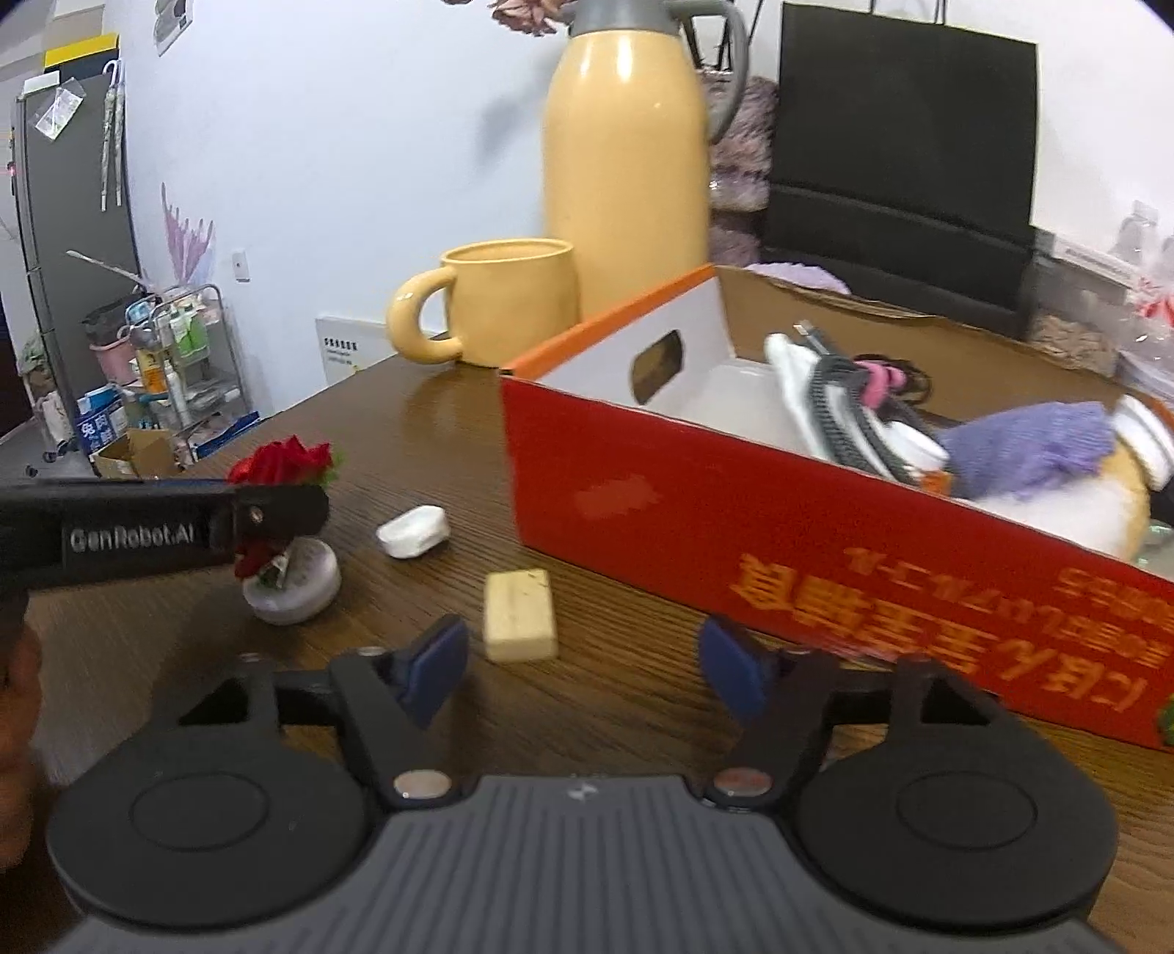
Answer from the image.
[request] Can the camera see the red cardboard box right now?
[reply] yes
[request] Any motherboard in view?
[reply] no
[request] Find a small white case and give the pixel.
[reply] [413, 530]
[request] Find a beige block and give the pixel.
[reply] [519, 615]
